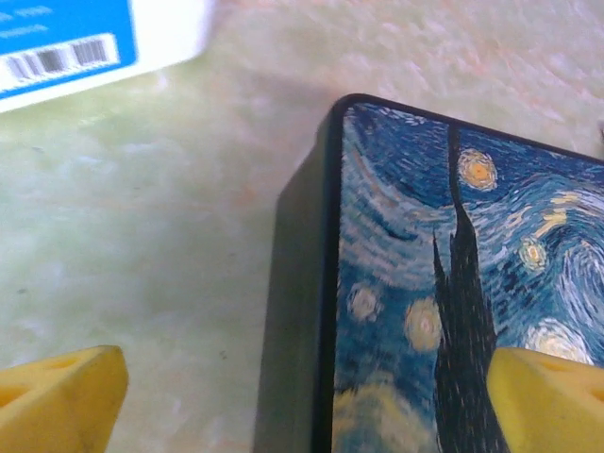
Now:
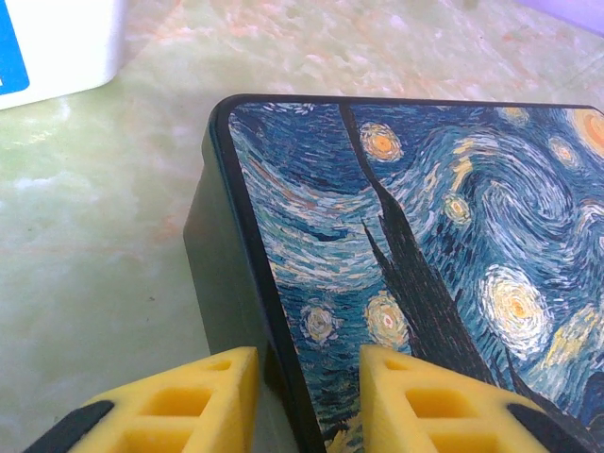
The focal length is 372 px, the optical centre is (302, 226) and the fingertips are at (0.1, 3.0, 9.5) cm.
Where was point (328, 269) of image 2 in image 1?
[388, 262]
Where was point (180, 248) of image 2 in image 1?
[260, 212]
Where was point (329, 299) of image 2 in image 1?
[380, 287]
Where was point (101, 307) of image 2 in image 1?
[190, 257]
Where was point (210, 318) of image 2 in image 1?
[278, 275]
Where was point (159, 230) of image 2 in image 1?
[239, 195]
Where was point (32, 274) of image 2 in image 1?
[139, 226]
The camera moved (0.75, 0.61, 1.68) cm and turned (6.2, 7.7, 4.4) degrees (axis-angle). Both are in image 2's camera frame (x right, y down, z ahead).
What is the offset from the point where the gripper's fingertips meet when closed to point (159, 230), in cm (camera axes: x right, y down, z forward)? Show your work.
Same point in image 1: (239, 195)
Lens distortion: small
Without the rotation = (239, 195) rotated by (-6.2, -7.7, -4.4) degrees = (186, 242)
Parallax in x = 186 - 159 = 27 px
Pixels from centre = 186 - 302 = -116 px
Depth = (focal length * move right - pixels from centre * move ahead) / parallax = (372 * 0.75 - (-116) * 1.68) / 27 = (279 - (-194.88)) / 27 = 473.88 / 27 = 17.6 cm
Right of the camera = (x - centre x) * depth / focal length = (159 - 302) * 17.6 / 372 = -6.8 cm
Down from the camera = (y - centre y) * depth / focal length = (230 - 226) * 17.6 / 372 = 0.2 cm
Offset = (right, down, depth) - fingertips = (-6.8, 0.2, 17.6) - (0.1, 3.0, 9.5) = (-6.9, -2.8, 8.1) cm
Between the fingers? no
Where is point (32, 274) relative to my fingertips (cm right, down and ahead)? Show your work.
Same point in image 1: (139, 226)
Lens distortion: small
Without the rotation = (139, 226) rotated by (-6.2, -7.7, -4.4) degrees = (76, 284)
Parallax in x = 76 - 32 = 44 px
Pixels from centre = 76 - 302 = -226 px
Depth = (focal length * move right - pixels from centre * move ahead) / parallax = (372 * 0.75 - (-226) * 1.68) / 44 = (279 - (-379.68)) / 44 = 658.68 / 44 = 15.0 cm
Right of the camera = (x - centre x) * depth / focal length = (32 - 302) * 15.0 / 372 = -10.9 cm
Down from the camera = (y - centre y) * depth / focal length = (274 - 226) * 15.0 / 372 = 1.9 cm
Offset = (right, down, depth) - fingertips = (-10.9, 1.9, 15.0) - (0.1, 3.0, 9.5) = (-11.0, -1.1, 5.5) cm
Between the fingers? no
